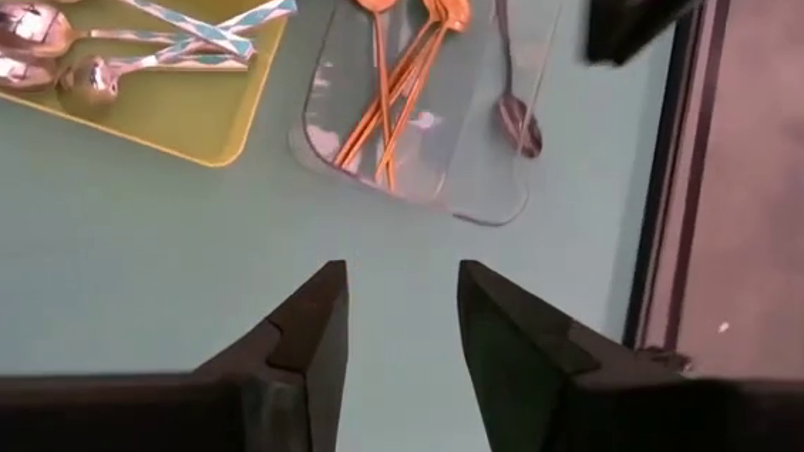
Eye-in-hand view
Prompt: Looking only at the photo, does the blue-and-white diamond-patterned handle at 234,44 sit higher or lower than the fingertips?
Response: higher

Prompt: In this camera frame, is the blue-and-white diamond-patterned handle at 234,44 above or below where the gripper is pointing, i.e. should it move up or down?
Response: up

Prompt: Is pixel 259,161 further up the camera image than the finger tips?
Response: yes

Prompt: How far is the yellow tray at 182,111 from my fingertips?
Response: 28.5 cm

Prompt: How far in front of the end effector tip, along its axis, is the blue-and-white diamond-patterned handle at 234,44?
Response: 23.6 cm

